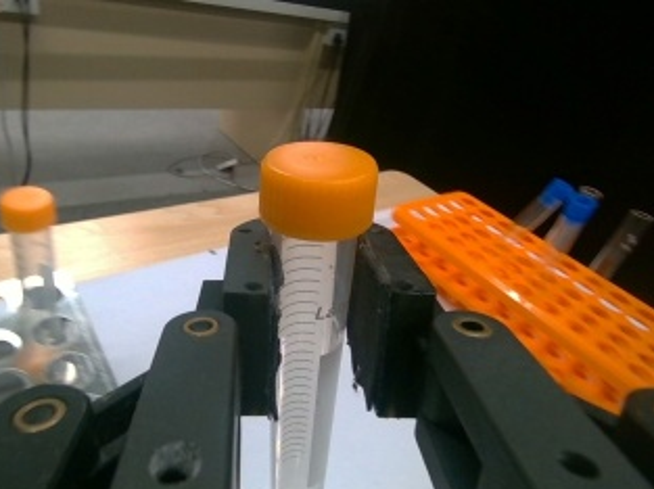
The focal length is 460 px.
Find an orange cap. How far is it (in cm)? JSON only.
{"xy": [318, 174], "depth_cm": 8.5}
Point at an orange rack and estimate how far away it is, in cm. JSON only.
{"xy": [611, 347], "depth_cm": 32.4}
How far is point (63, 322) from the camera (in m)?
0.205
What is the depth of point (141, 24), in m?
1.375
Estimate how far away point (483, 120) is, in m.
1.197
